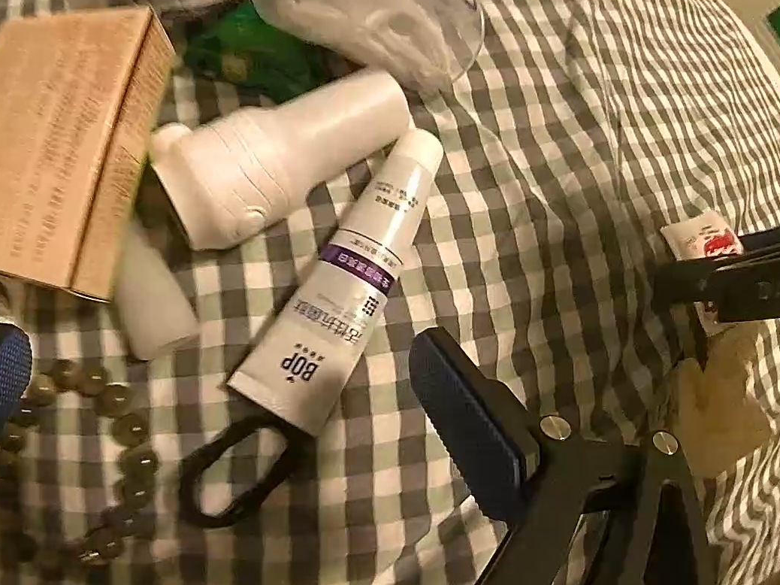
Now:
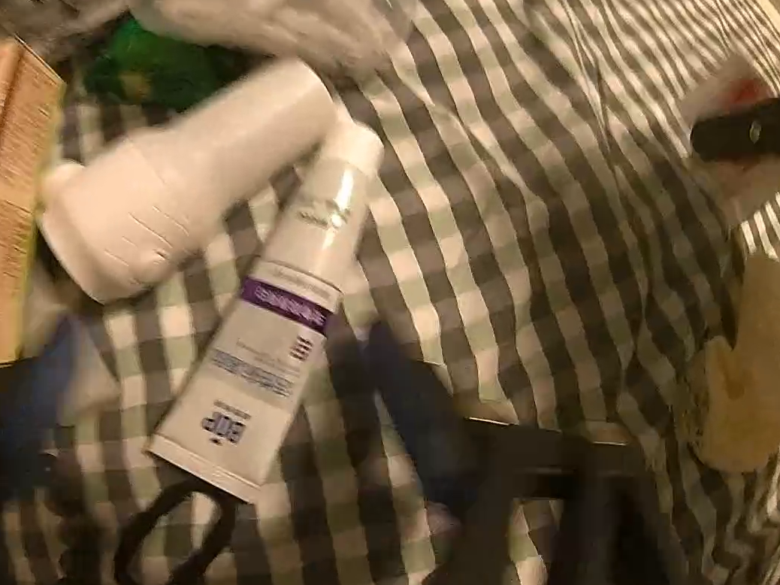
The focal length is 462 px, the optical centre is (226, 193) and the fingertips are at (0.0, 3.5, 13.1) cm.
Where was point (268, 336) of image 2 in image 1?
[345, 292]
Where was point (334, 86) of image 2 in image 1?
[406, 97]
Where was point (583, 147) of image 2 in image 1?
[599, 181]
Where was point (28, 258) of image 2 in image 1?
[131, 203]
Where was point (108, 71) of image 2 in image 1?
[215, 49]
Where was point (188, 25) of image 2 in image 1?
[302, 25]
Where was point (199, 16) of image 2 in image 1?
[314, 20]
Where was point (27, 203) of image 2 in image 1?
[138, 153]
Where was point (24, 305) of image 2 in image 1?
[122, 246]
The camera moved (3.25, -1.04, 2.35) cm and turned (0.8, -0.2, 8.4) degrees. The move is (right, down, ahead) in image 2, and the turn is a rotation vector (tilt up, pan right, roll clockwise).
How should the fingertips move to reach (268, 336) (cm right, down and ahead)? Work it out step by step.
Same point in image 1: (345, 292)
Lens distortion: small
With the camera's turn undone = (345, 292) rotated by (-0.8, 0.2, -8.4) degrees = (361, 280)
Shift in x = 361 − 268 = 93 px
Pixels from centre = 361 − 226 = 135 px
Depth = (focal length × move right − pixels from centre × move ahead) ÷ shift = (462 × 3.25 − 135 × 2.35) ÷ 93 = (1501.5 − 317.25) ÷ 93 = 1184.25 ÷ 93 = 12.7 cm
Right of the camera ≈ 1.2 cm
Down from the camera ≈ 4.1 cm
From the fingertips = (right, down, depth) − fingertips = (1.2, 4.1, 12.7) − (0.0, 3.5, 13.1) = (1.2, 0.6, -0.4) cm
Between the fingers? yes
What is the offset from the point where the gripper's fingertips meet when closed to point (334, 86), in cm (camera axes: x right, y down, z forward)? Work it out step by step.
Same point in image 1: (406, 97)
Lens distortion: too large to triangulate
Depth ≈ 17.0 cm
Right of the camera ≈ 4.1 cm
Down from the camera ≈ -4.1 cm
From the fingertips = (right, down, depth) − fingertips = (4.1, -4.1, 17.0) − (0.0, 3.5, 13.1) = (4.1, -7.6, 3.9) cm
Between the fingers? no
